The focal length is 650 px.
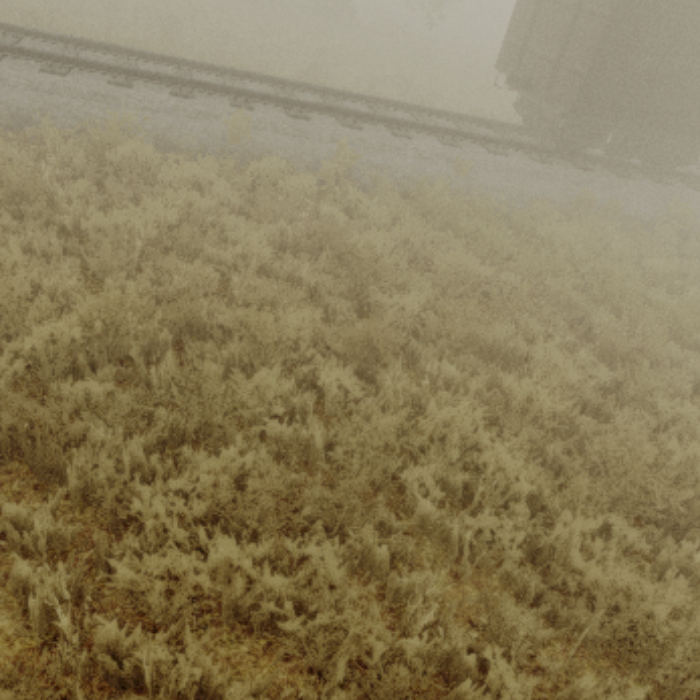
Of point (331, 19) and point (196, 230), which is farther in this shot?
point (331, 19)

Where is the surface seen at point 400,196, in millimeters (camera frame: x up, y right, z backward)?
(2486, 810, -10569)

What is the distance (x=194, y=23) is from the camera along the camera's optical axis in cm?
1872

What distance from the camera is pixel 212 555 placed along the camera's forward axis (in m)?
3.49

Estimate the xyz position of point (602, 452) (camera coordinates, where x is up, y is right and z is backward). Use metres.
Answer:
(-0.91, 2.22, -5.73)

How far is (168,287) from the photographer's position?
6.19 m

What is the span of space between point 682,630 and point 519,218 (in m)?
7.52

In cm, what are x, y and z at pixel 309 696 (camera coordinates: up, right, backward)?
(-180, -21, -331)

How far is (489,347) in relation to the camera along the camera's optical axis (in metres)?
7.15

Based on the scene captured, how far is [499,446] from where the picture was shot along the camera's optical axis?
4884 millimetres

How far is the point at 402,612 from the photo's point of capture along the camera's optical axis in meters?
4.19

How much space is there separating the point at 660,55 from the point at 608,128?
5.03ft

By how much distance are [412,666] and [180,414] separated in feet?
7.82

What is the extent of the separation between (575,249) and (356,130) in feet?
14.7

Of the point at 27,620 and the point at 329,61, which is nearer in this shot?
the point at 27,620

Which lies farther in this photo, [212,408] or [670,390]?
[670,390]

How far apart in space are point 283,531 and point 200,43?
1517cm

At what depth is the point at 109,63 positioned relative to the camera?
10602 millimetres

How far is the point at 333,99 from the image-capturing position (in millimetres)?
13056

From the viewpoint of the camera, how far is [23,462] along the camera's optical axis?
176 inches

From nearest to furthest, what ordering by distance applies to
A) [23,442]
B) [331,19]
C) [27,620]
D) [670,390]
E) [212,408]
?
[27,620] < [23,442] < [212,408] < [670,390] < [331,19]

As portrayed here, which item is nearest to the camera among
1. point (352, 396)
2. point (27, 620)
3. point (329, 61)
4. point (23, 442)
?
point (27, 620)
